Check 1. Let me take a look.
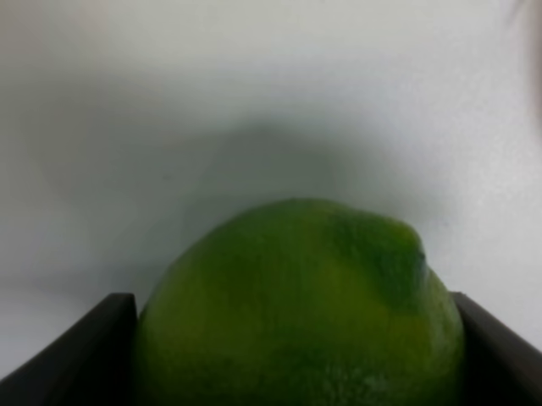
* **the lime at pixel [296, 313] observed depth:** 7.8 centimeters.
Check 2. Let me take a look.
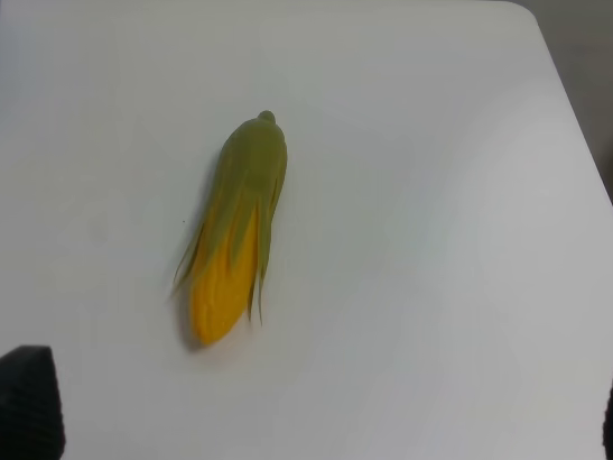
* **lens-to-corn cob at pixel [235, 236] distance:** 41.6 centimeters.
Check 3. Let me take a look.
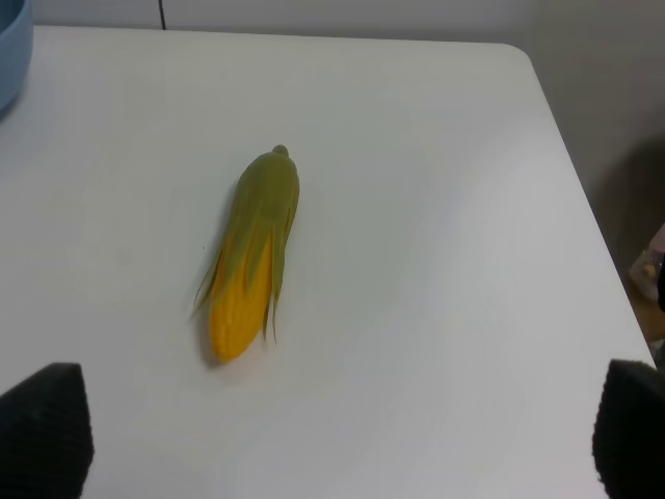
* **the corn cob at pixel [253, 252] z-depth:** 42.0 centimeters.
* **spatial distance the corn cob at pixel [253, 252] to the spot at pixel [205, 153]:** 16.4 centimeters.
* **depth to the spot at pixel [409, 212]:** 51.9 centimeters.
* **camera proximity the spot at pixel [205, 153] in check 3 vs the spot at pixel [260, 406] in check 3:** The spot at pixel [260, 406] in check 3.
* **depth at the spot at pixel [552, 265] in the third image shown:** 49.1 centimeters.
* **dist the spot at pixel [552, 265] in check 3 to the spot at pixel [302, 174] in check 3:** 21.8 centimeters.
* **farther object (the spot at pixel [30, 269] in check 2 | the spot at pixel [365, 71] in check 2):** The spot at pixel [365, 71] in check 2.
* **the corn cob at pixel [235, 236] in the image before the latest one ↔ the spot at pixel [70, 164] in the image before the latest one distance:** 17.0 centimeters.
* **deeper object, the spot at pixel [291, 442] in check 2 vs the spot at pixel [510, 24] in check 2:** The spot at pixel [510, 24] in check 2.
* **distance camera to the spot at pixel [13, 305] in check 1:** 13.1 centimeters.
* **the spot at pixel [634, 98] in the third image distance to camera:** 80.4 centimeters.
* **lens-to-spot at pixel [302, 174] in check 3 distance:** 54.0 centimeters.
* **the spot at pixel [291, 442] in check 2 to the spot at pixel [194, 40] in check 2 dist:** 38.4 centimeters.
